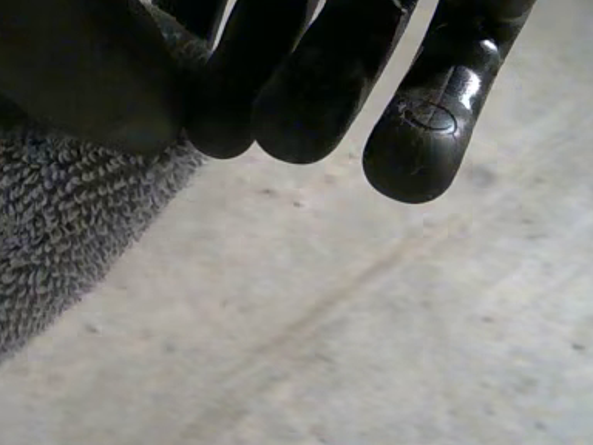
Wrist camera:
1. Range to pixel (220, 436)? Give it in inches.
Pixel (220, 436) appears at a camera distance of 24.8 in.
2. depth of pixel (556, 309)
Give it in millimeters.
From where the picture was taken, pixel (556, 309) is about 791 mm away.
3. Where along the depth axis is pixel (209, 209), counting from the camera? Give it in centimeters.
The distance between the lens and pixel (209, 209) is 76.5 cm.
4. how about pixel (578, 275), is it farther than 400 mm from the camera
yes
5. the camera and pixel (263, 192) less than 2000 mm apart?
yes
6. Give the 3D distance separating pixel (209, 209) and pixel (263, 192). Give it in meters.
Between pixel (209, 209) and pixel (263, 192), the distance is 0.076 m.
